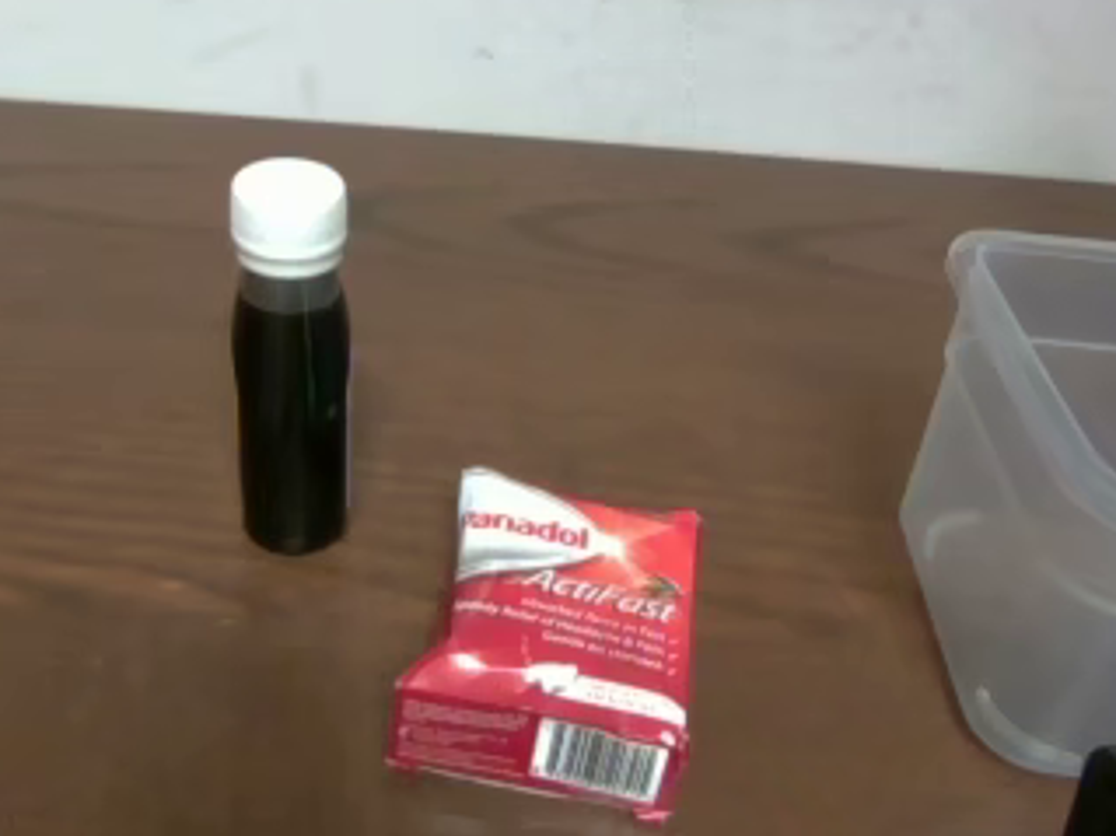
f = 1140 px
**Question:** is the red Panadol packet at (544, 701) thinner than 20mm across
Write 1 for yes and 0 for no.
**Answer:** 0

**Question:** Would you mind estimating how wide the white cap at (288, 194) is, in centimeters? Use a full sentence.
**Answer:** To grasp the white cap at (288, 194), the gripper must open about 2.8cm.

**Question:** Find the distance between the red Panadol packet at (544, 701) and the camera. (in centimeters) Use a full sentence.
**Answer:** In camera coordinates, the red Panadol packet at (544, 701) has a depth of 26.6cm.

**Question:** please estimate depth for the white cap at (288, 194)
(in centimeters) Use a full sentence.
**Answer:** In this image, the depth of the white cap at (288, 194) is roughly 28.4cm.

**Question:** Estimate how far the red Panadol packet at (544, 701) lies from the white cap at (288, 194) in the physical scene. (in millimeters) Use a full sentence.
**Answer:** The Euclidean distance from the white cap at (288, 194) to the red Panadol packet at (544, 701) measures 139mm.

